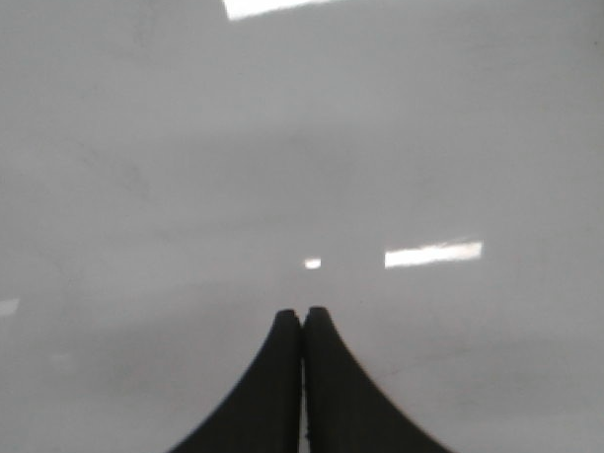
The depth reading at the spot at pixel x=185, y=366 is 184 millimeters.
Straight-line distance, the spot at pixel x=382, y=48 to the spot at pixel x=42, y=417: 191 millimeters.
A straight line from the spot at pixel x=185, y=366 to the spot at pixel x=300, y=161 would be 89 millimeters long.
